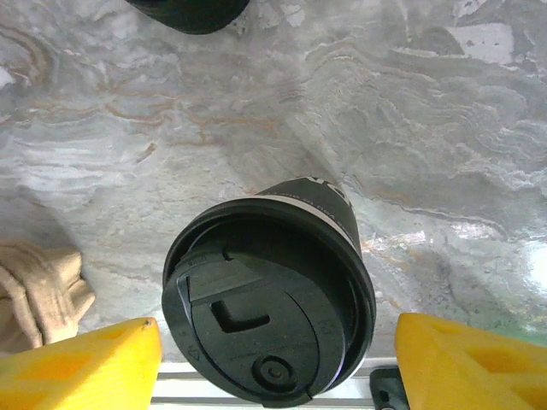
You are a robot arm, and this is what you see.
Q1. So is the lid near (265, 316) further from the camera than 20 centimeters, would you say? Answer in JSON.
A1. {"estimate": false}

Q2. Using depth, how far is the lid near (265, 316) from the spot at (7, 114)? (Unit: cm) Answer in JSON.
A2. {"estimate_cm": 31.5}

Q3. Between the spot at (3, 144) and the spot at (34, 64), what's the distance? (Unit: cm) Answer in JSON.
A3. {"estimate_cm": 8.7}

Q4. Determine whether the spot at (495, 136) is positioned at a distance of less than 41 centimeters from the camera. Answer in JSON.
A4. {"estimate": true}

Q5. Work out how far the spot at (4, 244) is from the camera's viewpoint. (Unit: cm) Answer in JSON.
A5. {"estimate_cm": 26.1}

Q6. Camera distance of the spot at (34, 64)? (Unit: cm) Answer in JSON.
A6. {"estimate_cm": 27.0}

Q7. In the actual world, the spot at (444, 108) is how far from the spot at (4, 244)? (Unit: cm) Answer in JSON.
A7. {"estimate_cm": 33.3}

